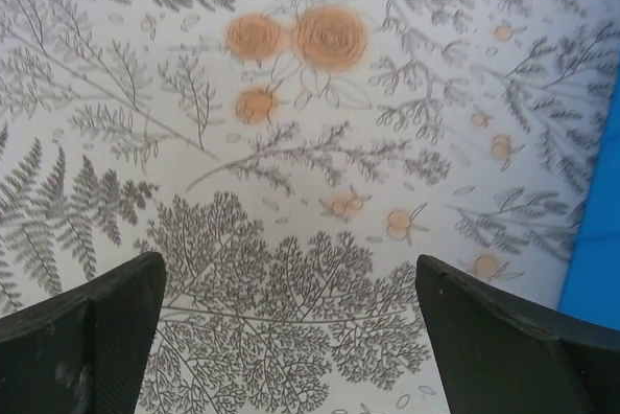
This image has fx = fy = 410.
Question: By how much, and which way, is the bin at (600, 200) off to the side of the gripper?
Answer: Right: 14.9 centimeters.

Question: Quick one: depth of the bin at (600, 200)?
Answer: 19.4 centimeters.

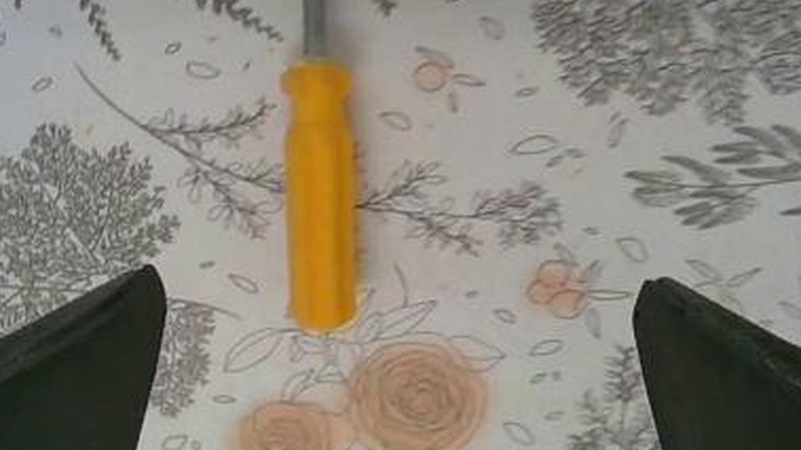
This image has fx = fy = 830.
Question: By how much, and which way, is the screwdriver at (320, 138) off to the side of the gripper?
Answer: Left: 1.9 centimeters.

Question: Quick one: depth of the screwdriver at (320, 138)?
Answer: 20.2 centimeters.

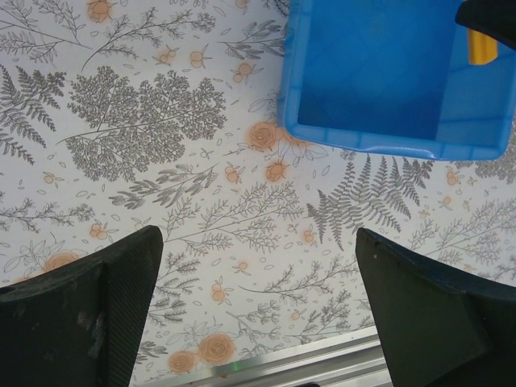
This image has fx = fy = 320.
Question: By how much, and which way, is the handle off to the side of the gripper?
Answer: Right: 16.5 centimeters.

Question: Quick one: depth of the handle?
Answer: 23.0 centimeters.

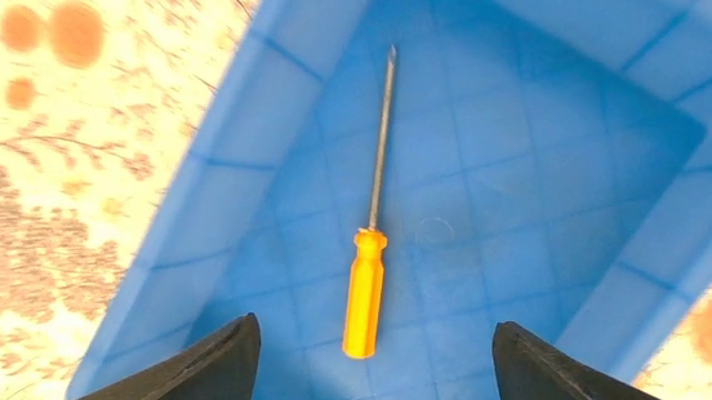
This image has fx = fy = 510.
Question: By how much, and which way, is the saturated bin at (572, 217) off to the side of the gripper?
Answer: Right: 10.0 centimeters.

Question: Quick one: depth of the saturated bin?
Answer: 26.1 centimeters.

